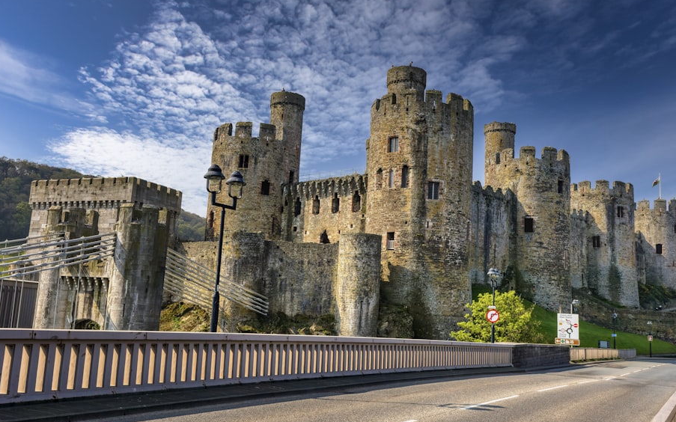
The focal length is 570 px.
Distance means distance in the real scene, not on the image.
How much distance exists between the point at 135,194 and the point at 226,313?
14521 mm

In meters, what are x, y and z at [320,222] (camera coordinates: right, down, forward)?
(-1.54, 1.04, 50.77)

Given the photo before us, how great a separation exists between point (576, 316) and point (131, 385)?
33821 millimetres

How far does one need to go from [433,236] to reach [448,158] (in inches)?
232

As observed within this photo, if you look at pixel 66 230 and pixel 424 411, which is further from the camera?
pixel 66 230

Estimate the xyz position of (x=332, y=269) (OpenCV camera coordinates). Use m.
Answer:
(-0.35, 3.97, 38.19)

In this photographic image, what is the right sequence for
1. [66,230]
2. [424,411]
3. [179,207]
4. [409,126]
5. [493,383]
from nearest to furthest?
1. [424,411]
2. [493,383]
3. [66,230]
4. [409,126]
5. [179,207]

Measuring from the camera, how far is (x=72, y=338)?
9031 millimetres

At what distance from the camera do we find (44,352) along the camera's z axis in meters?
8.76

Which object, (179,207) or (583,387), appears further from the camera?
(179,207)

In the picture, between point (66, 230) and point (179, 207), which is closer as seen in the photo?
point (66, 230)

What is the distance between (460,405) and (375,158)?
103 feet

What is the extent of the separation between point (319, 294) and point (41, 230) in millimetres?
23821

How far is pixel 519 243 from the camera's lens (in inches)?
2167

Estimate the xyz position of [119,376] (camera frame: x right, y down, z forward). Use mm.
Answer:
(-3787, 2873, 9830)

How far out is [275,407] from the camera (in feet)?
34.8

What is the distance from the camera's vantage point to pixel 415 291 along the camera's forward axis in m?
39.0

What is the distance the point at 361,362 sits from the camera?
15.8 m

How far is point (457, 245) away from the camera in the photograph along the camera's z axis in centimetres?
4054

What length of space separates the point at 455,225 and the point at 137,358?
32.9 meters

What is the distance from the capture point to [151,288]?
71.1 feet

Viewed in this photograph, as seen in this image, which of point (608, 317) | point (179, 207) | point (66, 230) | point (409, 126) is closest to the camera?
point (66, 230)

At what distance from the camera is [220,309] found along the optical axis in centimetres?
3528
